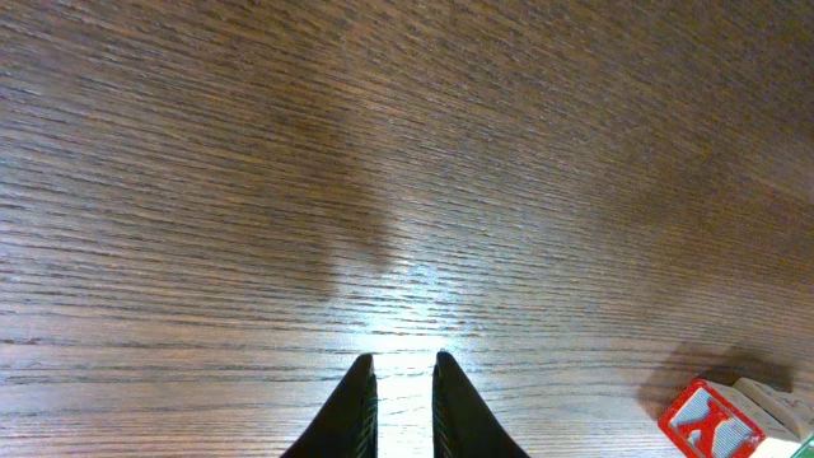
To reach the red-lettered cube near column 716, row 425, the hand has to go right.
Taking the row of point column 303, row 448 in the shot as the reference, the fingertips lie above it.
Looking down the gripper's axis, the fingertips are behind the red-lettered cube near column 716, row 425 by 4.6 centimetres.
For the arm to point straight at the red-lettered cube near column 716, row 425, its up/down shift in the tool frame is 7.5 centimetres down.
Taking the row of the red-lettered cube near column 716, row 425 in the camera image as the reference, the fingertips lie above it.
